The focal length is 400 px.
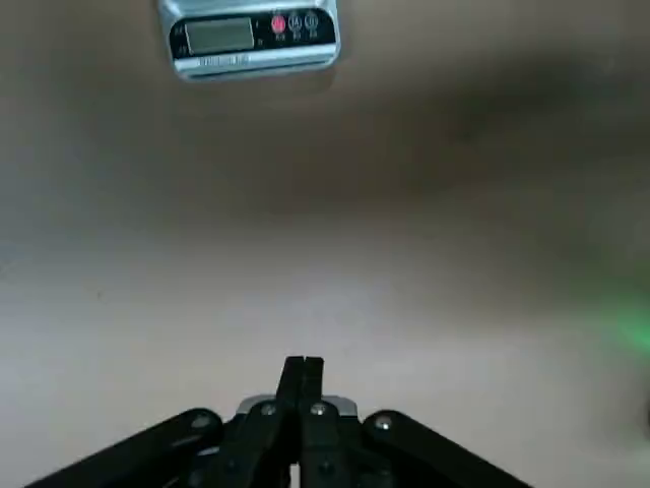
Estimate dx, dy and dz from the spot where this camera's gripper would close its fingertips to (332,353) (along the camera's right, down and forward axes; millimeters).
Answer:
(15, 61, 270)

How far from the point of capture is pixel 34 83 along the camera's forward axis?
33.2 centimetres

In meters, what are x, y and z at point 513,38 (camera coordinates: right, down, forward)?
(0.192, -0.217, 0.401)

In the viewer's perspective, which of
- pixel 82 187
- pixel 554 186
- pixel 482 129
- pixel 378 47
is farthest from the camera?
pixel 554 186

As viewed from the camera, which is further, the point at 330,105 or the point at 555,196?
the point at 555,196

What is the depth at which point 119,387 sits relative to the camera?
39.0 cm

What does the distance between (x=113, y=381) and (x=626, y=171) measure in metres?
0.605

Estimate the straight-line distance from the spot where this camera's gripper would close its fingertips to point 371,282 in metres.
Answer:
0.270

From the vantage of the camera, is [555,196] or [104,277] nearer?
[104,277]

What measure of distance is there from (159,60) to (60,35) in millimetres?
80

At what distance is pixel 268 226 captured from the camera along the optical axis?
1.278 ft

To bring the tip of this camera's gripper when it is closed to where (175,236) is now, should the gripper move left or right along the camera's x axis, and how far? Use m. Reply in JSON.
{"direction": "left", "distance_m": 0.136}

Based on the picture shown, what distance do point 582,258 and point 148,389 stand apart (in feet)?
1.658

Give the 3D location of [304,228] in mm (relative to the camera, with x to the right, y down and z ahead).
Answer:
(-23, -21, 396)

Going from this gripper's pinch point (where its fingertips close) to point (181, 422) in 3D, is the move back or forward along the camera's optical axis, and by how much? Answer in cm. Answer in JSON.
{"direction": "back", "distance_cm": 5.4}

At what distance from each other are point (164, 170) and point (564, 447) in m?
0.587

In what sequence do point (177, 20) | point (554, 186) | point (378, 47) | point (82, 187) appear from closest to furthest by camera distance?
point (177, 20), point (82, 187), point (378, 47), point (554, 186)

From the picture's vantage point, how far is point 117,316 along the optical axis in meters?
0.378

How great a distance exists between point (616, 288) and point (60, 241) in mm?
616

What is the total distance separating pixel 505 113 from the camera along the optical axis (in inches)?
16.31

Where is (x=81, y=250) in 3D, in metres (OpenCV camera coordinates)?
(-0.226, 0.001, 0.361)

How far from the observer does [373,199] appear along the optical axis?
0.404 meters

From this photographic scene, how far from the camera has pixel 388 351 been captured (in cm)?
43.8

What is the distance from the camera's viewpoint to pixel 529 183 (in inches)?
17.08

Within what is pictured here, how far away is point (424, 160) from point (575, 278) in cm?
24.1

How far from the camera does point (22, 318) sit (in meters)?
0.362

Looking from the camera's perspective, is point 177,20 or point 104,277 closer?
point 177,20
